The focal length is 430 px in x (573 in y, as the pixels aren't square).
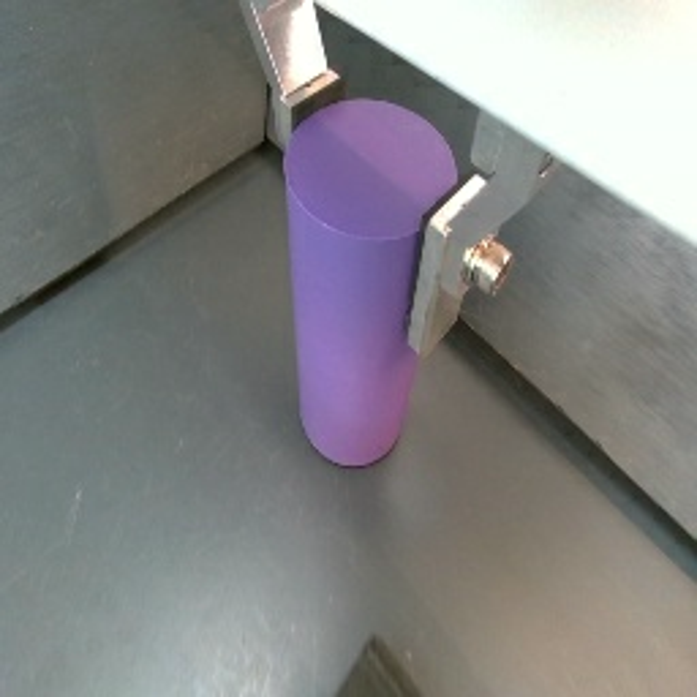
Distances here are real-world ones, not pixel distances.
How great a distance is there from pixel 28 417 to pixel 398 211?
18.4 centimetres

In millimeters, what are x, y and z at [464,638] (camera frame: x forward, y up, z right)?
(163, -83, 48)

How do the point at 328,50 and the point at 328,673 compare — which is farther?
the point at 328,50

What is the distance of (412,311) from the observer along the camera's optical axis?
13.2 centimetres

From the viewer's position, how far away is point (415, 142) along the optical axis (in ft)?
0.45

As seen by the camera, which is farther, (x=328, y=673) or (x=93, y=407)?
(x=93, y=407)

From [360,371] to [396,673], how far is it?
2.84 inches

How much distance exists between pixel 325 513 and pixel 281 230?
0.13 metres

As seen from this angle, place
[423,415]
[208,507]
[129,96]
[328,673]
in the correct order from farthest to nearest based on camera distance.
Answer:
[129,96], [423,415], [208,507], [328,673]

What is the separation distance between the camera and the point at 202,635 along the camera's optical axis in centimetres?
15.9

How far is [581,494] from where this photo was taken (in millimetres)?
191

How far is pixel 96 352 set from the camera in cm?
21.2

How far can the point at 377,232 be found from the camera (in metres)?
0.12

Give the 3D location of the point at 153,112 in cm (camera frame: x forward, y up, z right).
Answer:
(24.3, 10.3, -10.7)

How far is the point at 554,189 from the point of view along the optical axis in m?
0.20

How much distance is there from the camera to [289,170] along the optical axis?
0.420ft

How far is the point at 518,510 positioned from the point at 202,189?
8.89 inches

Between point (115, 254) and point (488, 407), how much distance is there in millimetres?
213

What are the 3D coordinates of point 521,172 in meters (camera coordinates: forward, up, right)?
(0.094, 0.030, 0.040)

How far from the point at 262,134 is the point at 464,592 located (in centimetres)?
23.5

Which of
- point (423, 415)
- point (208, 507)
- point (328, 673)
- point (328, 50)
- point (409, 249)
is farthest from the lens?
point (328, 50)

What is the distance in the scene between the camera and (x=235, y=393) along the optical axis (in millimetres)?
206

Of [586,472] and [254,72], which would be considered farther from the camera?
[254,72]
